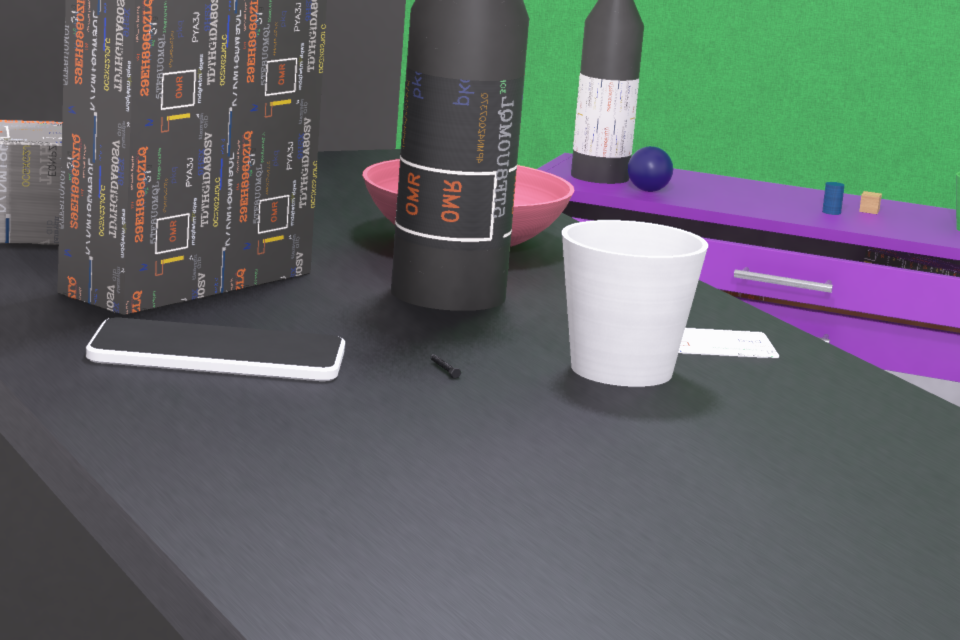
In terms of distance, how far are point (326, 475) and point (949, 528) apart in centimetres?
31.6

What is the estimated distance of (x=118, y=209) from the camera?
1391 mm

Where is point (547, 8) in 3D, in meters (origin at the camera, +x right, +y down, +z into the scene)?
(0.146, -0.673, 4.947)

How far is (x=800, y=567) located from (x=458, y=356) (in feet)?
1.132

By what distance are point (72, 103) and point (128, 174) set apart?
2.44 inches

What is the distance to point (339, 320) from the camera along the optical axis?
4.697 ft

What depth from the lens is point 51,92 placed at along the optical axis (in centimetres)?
187.9

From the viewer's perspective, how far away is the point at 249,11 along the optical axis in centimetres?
142.8

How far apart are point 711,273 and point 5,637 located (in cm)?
144.4

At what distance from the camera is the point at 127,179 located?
1.381 m

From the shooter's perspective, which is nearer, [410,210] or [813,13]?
[410,210]

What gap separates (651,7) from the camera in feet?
15.984

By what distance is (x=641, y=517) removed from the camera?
113.9 centimetres

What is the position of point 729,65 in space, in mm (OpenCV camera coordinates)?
(528, -539, 4847)

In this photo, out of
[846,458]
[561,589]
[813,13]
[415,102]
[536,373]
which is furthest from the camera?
[813,13]

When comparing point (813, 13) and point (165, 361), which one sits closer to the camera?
point (165, 361)

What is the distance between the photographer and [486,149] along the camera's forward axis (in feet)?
4.753
